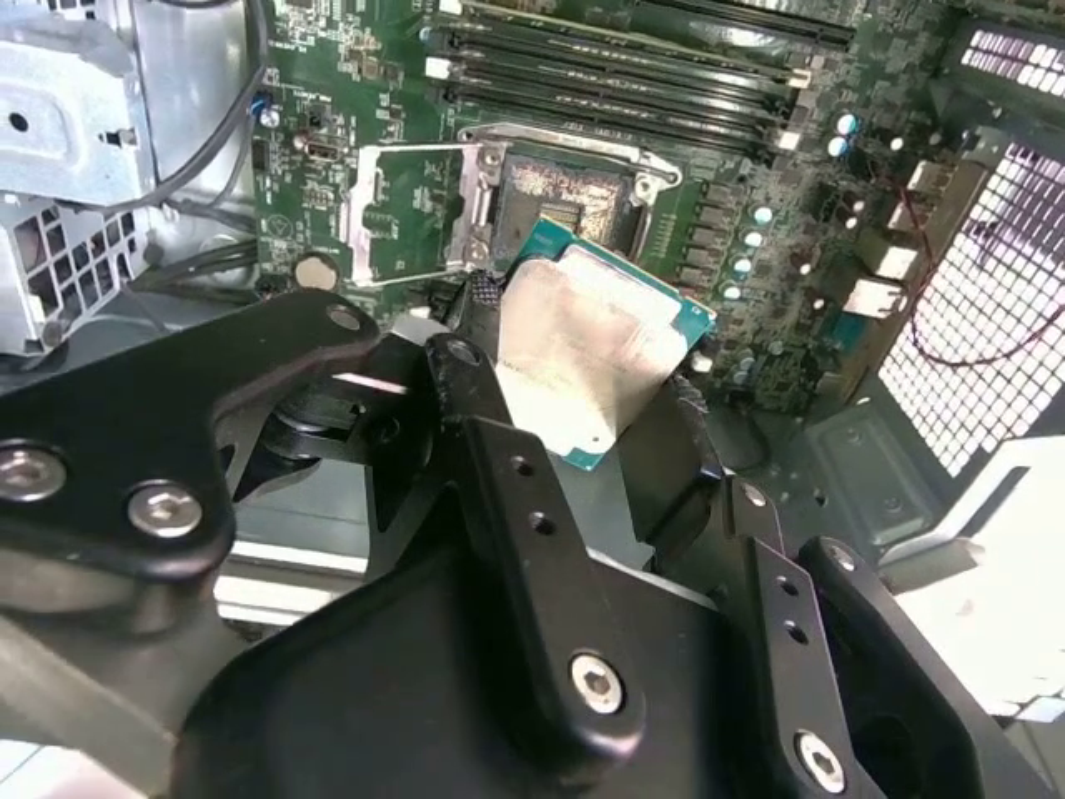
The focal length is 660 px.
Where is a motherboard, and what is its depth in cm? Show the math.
Position in the image: (723, 142)
Endpoints: (258, 206), (891, 206)
Size in pixels = 891 - 258 = 633 px
Real size ≈ 29.4 cm
Distance from the camera = focal length · real size / size in pixels = 660 · 29.4 / 633 = 30.7 cm
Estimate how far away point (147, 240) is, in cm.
33.9
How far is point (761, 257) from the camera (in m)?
0.322
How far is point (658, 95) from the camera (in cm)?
27.9
